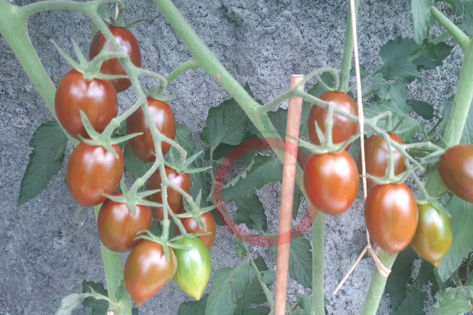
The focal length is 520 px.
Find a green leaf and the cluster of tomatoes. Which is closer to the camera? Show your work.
Green leaf: pixel (43, 159), depth ≈ 42.8 cm
Cluster of tomatoes: pixel (110, 169), depth ≈ 32.3 cm
Comparison: 32.3 < 42.8
Closer to the camera: cluster of tomatoes
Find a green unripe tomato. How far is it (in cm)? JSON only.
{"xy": [432, 234], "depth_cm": 31.8}
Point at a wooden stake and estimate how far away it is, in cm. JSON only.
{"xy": [285, 219], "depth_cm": 38.6}
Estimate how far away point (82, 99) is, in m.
0.321
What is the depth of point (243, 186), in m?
0.423
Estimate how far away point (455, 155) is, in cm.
31.4
